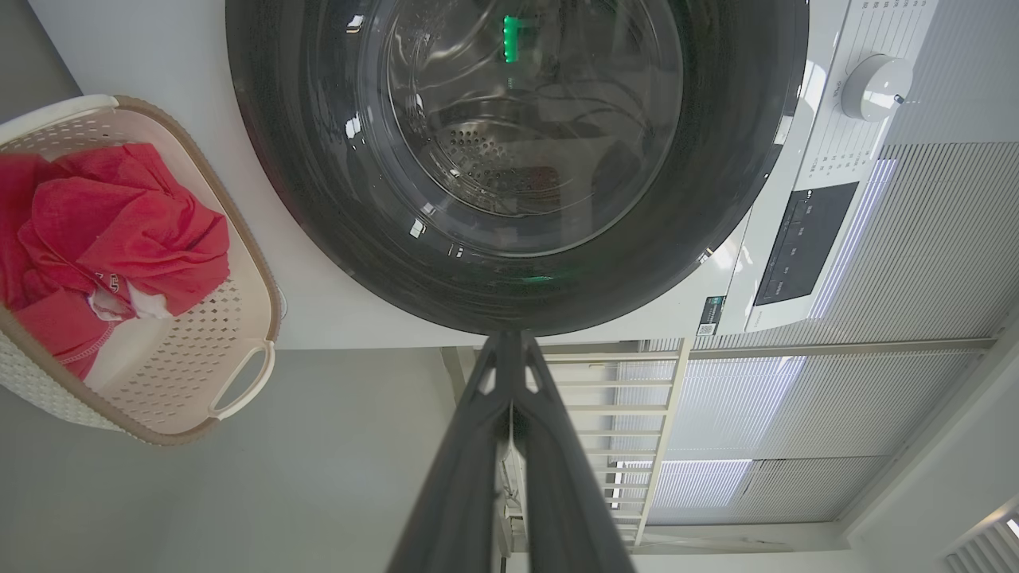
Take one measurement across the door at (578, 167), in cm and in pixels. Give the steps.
Real size ≈ 45.8 cm
Endpoints: (263, 167), (763, 167)
Size in pixels = 763 - 263 = 500 px
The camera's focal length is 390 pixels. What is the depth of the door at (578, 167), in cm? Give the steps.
Depth = focal length * real size / size in pixels = 390 * 45.8 / 500 = 35.7 cm
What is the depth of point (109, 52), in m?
0.342
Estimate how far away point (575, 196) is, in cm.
41.8
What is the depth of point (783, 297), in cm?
45.9
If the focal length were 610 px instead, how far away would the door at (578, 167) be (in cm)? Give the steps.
Depth = focal length * real size / size in pixels = 610 * 45.8 / 500 = 55.9 cm
